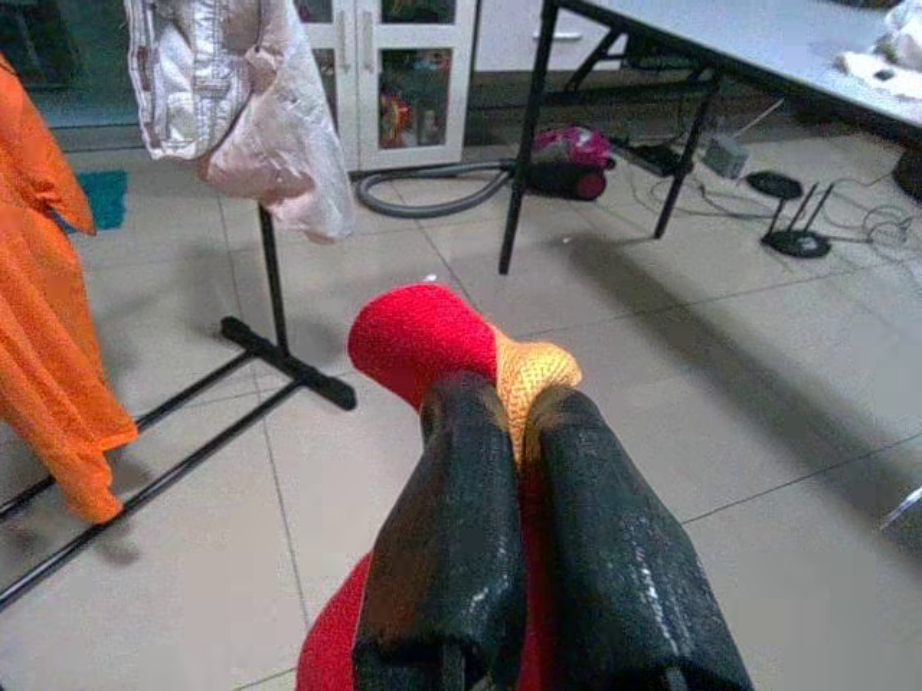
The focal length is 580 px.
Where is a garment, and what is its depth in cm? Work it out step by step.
Pixel: (225, 78)
Opposite edges: (144, 137), (325, 100)
Size in the image = sqrt((325 - 144)**2 + (137 - 100)**2) = 185 px
True size ~ 25.6 cm
Distance = focal length * true size / size in the image = 580 * 25.6 / 185 = 80.3 cm
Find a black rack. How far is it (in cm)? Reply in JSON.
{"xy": [337, 392], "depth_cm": 107.3}
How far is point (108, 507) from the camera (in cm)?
77.4
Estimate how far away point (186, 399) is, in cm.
104.8
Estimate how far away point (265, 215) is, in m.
0.935
